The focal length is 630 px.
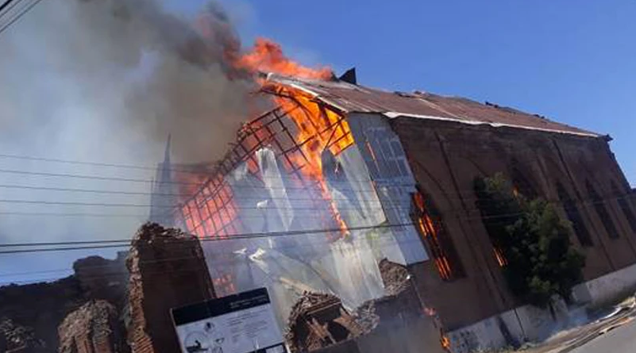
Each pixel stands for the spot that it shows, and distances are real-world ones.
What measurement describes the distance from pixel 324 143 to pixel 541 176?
50.6 ft

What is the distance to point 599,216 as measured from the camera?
3714 cm

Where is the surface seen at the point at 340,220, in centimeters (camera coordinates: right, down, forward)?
(80, 156, 2258)

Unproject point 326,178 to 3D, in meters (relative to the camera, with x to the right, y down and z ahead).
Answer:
(0.32, 0.06, 23.14)

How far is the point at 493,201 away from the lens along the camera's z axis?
26.6 m

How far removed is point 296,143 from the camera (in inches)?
970

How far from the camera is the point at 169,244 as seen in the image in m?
17.0

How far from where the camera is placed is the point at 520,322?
78.4ft

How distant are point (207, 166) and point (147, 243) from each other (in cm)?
1428

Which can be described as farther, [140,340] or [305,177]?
[305,177]

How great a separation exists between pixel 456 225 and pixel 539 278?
12.8ft

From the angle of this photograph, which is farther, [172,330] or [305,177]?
[305,177]

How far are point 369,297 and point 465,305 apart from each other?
3485mm

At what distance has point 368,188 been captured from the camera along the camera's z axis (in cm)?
2190

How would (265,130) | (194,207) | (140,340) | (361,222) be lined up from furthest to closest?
(194,207) > (265,130) > (361,222) > (140,340)

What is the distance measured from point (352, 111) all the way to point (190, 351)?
1152 centimetres

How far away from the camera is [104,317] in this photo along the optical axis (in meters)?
17.6

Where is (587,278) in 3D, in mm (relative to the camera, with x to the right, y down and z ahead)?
(12881, 4901, 30092)

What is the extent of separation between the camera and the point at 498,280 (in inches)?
962

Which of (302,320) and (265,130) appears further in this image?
(265,130)

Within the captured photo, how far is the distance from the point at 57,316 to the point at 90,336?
406 inches

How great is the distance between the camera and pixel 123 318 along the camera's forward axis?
58.5 ft

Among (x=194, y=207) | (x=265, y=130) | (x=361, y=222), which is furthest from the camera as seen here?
(x=194, y=207)
